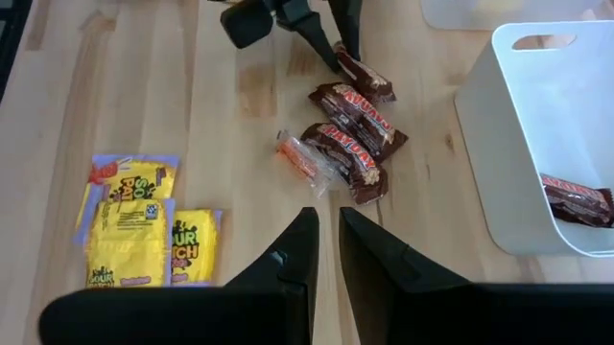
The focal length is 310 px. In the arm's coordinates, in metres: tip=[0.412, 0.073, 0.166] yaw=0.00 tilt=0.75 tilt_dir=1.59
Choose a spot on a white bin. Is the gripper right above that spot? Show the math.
White bin: at (535, 94)
Going straight down, the gripper lands at: (320, 268)
Error right in the image ≈ 0.234 m
Error up in the image ≈ 0.180 m
Image right, in the arm's axes = (cos(yaw), sin(yaw)) = (cos(0.00), sin(0.00)) = (1.000, 0.000)
Image up, in the arm's axes = (-sin(yaw), cos(yaw)) = (0.000, 1.000)
Move = error right × image right + error up × image up = 0.234 × (1.000, 0.000) + 0.180 × (0.000, 1.000) = (0.234, 0.180) m
Goal = tip + move = (0.412, 0.073) + (0.234, 0.180) = (0.646, 0.253) m
Distance to move = √(0.234² + 0.180²) = 0.295 m
Lined up (within 0.02 m)? 0.295 ≥ 0.02, so no
